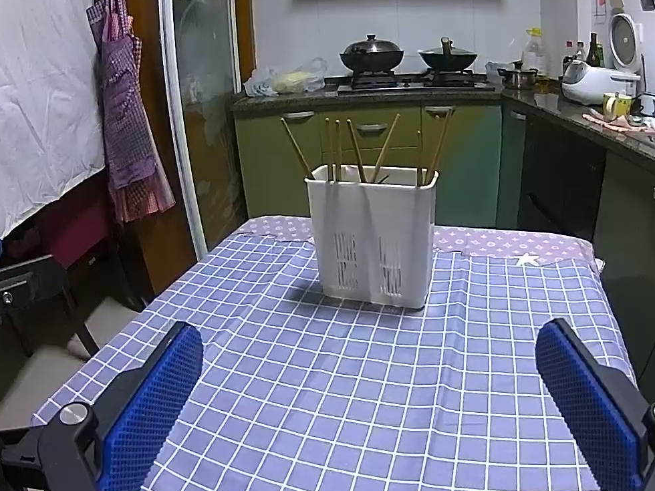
Does a leftward nudge carry the pink patterned cloth at 473,241 toward the centre or away from the centre of the image? Toward the centre.
Which way, left or right, is the correct direction to pan the camera to centre the pink patterned cloth at 473,241? Right.
